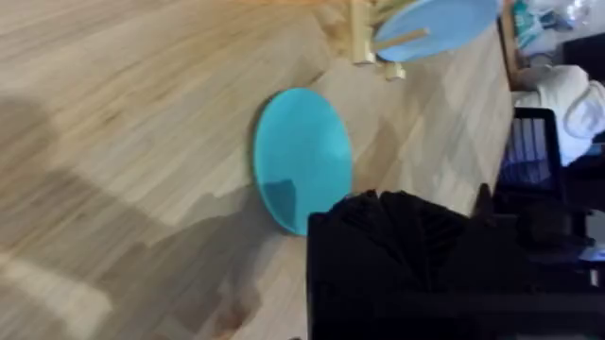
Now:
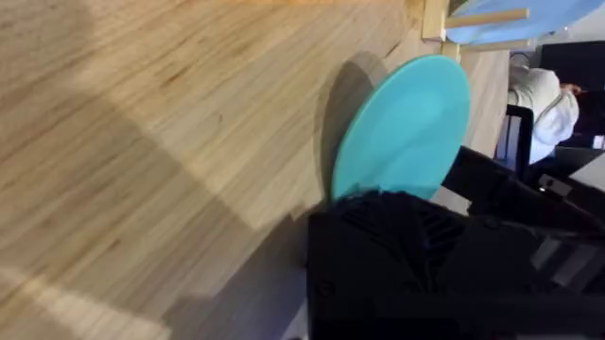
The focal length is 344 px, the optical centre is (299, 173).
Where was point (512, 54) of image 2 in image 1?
[533, 55]
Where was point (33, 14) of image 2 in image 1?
[22, 95]
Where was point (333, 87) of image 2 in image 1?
[252, 112]
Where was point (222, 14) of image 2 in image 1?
[143, 77]
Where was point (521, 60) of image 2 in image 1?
[543, 60]
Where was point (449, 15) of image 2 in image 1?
[373, 41]
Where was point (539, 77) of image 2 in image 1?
[558, 75]
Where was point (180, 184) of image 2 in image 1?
[121, 182]
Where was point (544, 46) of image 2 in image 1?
[564, 43]
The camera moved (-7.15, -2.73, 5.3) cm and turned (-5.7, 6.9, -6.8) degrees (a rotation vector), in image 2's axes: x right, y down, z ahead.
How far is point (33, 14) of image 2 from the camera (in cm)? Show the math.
Match in image 1: (22, 95)
Lens distortion: small
Corrected for the turn = (22, 95) rotated by (5.7, -6.9, 6.8) degrees = (-50, 6)
Parallax in x = -50 − 33 = -83 px
Pixels from centre = -50 − 299 = -349 px
Depth = (focal length × move right − pixels from centre × move ahead) ÷ parallax = (344 × (-7.15) − (-349) × 5.3) ÷ (-83) = (-2459.6 − (-1849.7)) ÷ (-83) = -609.9 ÷ (-83) = 7.3 cm
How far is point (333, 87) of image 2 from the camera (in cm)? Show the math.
Match in image 1: (252, 112)
Lens distortion: small
Corrected for the turn = (252, 112) rotated by (5.7, -6.9, 6.8) degrees = (217, 66)
Parallax in x = 217 − 333 = -116 px
Pixels from centre = 217 − 299 = -82 px
Depth = (focal length × move right − pixels from centre × move ahead) ÷ parallax = (344 × (-7.15) − (-82) × 5.3) ÷ (-116) = (-2459.6 − (-434.6)) ÷ (-116) = -2025 ÷ (-116) = 17.5 cm
